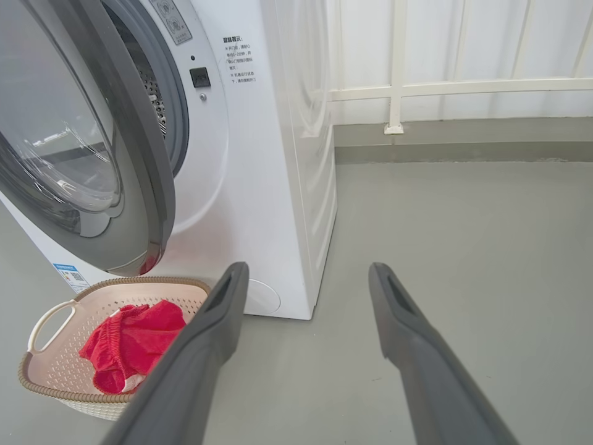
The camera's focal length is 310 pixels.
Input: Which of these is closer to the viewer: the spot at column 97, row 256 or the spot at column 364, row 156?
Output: The spot at column 97, row 256
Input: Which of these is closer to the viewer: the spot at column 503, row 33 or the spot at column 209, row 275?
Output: The spot at column 209, row 275
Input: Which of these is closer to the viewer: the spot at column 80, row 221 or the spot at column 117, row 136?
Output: The spot at column 117, row 136
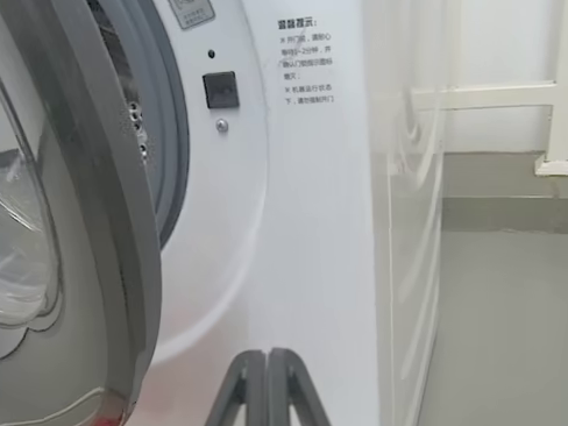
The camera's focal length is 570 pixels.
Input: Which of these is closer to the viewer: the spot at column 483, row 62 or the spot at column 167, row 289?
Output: The spot at column 167, row 289
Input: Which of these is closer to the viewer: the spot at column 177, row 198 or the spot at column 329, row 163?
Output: The spot at column 329, row 163
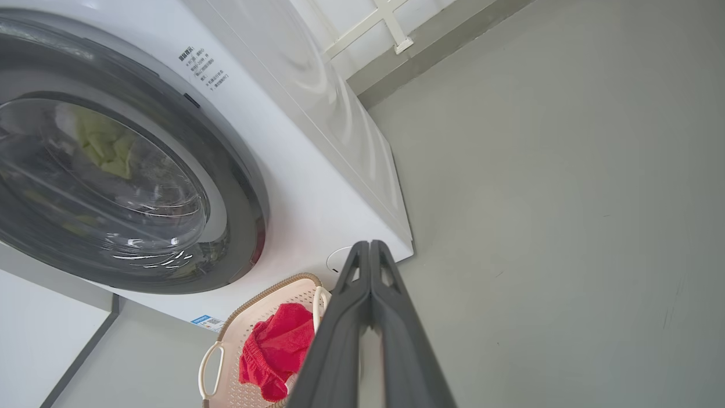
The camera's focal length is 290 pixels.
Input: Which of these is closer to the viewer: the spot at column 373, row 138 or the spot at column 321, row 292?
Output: The spot at column 321, row 292
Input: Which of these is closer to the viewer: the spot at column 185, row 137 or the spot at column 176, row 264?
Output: The spot at column 185, row 137
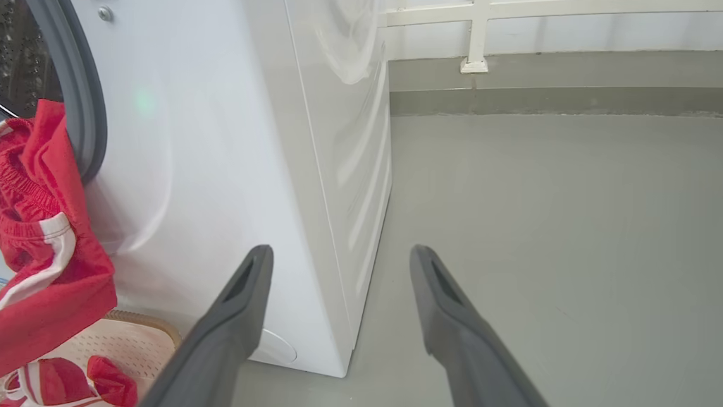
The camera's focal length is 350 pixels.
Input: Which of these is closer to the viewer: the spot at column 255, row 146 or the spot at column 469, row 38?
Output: The spot at column 255, row 146
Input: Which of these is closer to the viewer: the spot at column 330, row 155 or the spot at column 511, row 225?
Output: The spot at column 330, row 155
